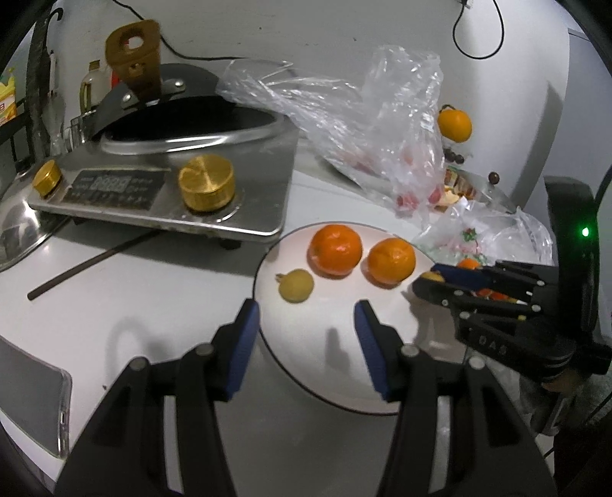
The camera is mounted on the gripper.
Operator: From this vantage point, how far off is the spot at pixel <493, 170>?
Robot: around 633 millimeters
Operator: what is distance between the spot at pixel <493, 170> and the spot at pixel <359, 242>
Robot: around 848 millimeters
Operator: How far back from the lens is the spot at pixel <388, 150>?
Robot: around 303 millimeters
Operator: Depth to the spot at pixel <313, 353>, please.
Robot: around 148 millimeters
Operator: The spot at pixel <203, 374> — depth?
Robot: around 63 millimeters
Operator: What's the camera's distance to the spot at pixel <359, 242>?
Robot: around 195 millimeters
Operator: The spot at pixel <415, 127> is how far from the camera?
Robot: around 292 millimeters
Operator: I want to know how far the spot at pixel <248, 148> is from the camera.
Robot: around 214 millimeters
